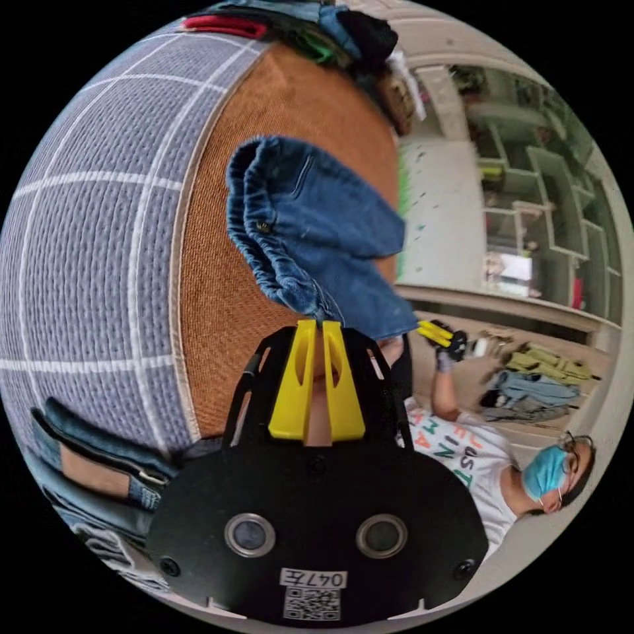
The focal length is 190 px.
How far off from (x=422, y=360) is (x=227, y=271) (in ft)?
7.142

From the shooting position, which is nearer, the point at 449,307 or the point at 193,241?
the point at 193,241

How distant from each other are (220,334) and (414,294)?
7.529 ft

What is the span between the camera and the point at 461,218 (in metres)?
1.411

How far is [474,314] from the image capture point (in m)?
1.639

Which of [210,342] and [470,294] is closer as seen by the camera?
[210,342]

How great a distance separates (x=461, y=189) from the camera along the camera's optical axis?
52.04 inches

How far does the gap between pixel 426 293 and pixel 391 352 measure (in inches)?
66.61

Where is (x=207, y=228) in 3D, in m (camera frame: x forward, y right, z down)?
(0.242, -0.177, -0.150)

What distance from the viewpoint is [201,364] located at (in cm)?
26.8

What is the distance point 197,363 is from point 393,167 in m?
1.137

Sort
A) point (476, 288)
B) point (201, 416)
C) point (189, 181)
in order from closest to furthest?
point (189, 181) → point (201, 416) → point (476, 288)

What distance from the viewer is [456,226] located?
147.1 centimetres

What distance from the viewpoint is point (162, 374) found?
0.217 m

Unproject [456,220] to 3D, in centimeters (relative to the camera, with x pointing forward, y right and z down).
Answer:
(146.1, 144.3, -107.4)

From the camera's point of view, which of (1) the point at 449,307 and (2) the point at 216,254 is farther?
(1) the point at 449,307

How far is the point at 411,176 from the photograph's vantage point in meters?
1.634

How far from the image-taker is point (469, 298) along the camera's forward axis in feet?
5.420

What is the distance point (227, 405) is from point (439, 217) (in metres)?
2.335

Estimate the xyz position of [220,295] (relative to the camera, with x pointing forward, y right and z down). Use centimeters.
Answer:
(28.3, -16.5, -4.6)

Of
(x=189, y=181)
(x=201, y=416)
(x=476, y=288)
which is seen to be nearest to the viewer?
(x=189, y=181)

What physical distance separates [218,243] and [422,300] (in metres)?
2.313

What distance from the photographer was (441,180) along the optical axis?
56.31 inches
